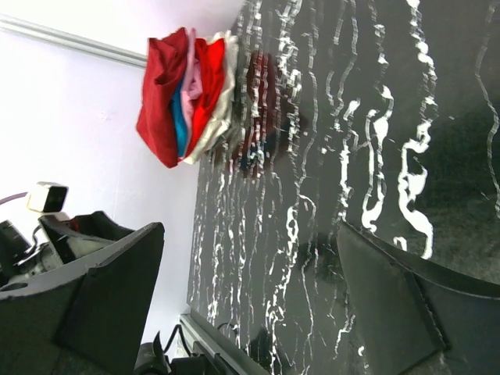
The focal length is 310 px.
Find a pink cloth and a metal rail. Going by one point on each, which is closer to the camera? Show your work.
Pink cloth: at (191, 89), depth ≈ 60.0 cm
Metal rail: at (48, 35), depth ≈ 79.3 cm
Depths: 60.0 < 79.3
Closer to the camera: pink cloth
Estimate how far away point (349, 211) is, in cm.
27.8
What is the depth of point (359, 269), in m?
0.121
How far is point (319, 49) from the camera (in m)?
0.366
